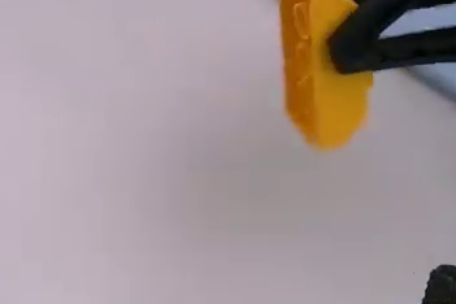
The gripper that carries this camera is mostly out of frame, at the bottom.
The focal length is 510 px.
In the left-right direction, how far is the small yellow block located at 325,98 from the fingers? Tell me briefly.
From here, 4.8 centimetres right.
The small yellow block located at 325,98 — how far ahead of the fingertips along the approach axis? Tell me briefly.
Around 8.0 centimetres to go.
